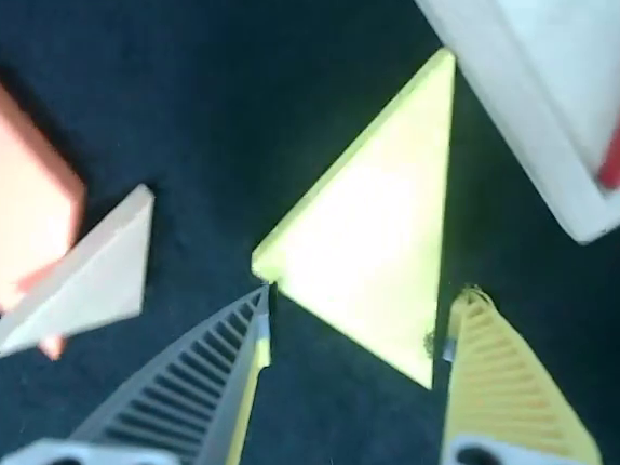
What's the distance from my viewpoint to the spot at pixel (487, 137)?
The depth is 11.7 cm.
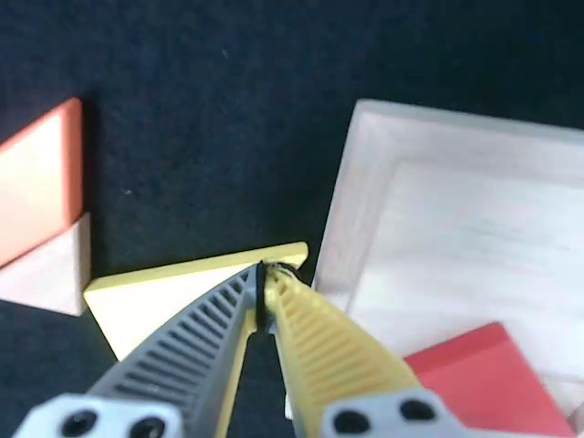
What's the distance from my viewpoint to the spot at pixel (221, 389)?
The depth is 9.0 cm.
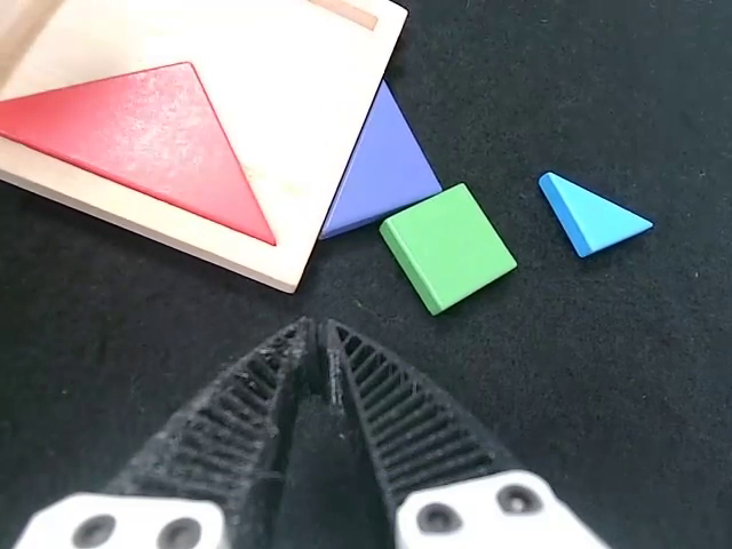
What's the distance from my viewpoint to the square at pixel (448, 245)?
The depth is 17.4 cm.
